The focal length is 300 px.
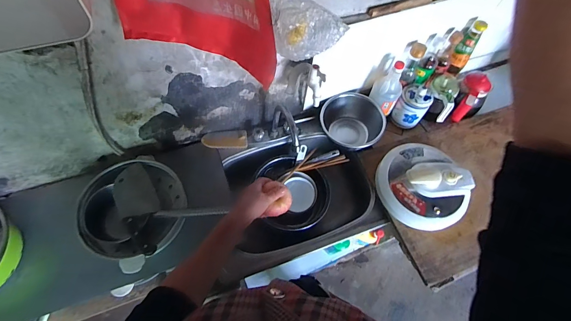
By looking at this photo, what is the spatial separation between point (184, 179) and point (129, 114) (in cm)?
27.6

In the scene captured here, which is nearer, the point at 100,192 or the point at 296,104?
the point at 100,192

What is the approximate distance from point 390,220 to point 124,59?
2.505ft

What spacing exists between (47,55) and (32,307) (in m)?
0.682

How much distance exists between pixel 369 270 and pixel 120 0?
4.574 feet

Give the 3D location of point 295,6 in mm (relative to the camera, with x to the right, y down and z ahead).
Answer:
(16, -255, 489)

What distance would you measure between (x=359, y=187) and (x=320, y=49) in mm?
590

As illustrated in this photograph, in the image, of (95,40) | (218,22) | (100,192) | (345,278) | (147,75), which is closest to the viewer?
(218,22)

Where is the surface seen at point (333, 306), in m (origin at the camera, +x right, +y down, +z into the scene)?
(0.054, 0.163, 0.329)

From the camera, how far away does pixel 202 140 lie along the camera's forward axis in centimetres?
91.7

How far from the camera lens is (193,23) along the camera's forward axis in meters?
0.492

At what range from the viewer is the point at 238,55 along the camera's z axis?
1.603 ft

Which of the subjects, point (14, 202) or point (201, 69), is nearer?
point (201, 69)

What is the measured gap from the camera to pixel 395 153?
0.861 metres

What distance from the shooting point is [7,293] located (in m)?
0.748

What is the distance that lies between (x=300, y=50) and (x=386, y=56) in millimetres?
465

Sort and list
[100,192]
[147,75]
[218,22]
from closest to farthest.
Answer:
[218,22] < [147,75] < [100,192]

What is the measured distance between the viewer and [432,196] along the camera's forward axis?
80.0cm

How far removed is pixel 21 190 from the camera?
2.709 ft

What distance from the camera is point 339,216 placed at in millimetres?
981

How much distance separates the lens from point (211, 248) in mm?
512

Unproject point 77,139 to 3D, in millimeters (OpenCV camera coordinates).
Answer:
(-518, -53, 736)

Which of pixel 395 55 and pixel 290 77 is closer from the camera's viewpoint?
pixel 290 77
